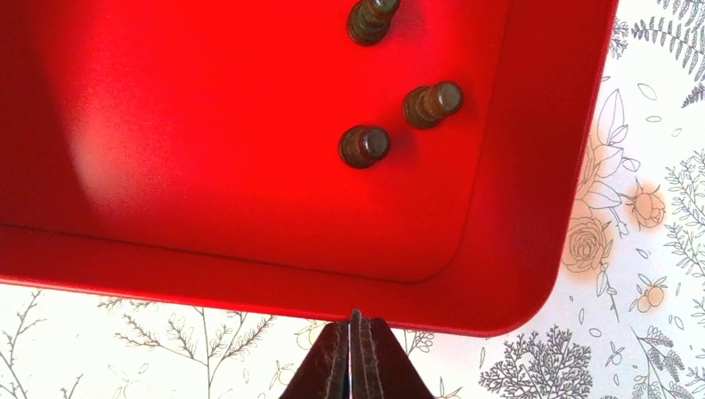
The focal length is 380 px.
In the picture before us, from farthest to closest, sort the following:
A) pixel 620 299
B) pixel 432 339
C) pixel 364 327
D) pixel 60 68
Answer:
1. pixel 620 299
2. pixel 432 339
3. pixel 60 68
4. pixel 364 327

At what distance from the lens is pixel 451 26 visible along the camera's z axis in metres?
0.150

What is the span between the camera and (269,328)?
0.147 meters

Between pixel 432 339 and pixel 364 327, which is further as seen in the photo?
pixel 432 339

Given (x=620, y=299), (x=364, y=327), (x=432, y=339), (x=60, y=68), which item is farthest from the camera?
(x=620, y=299)

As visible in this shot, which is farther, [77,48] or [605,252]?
[605,252]

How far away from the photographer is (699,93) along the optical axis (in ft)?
0.605

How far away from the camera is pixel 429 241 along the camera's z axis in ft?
0.505

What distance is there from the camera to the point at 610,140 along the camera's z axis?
0.175 m

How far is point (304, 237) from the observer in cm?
14.3

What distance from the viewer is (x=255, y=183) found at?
5.44 inches

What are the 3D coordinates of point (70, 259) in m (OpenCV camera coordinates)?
(-0.083, 0.017, 0.110)

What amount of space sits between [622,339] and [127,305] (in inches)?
8.72

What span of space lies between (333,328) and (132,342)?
95mm

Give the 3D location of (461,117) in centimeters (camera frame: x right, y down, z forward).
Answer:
(4.3, -3.2, 15.2)

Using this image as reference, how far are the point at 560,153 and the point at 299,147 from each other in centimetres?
8.7

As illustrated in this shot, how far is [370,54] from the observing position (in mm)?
144

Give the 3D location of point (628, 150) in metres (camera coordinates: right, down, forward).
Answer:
(0.129, -0.023, 0.178)

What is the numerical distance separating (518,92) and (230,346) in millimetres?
144

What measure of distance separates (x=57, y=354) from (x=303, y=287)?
0.092 meters

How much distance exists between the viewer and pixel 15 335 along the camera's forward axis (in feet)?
0.422

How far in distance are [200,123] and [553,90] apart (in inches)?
4.72
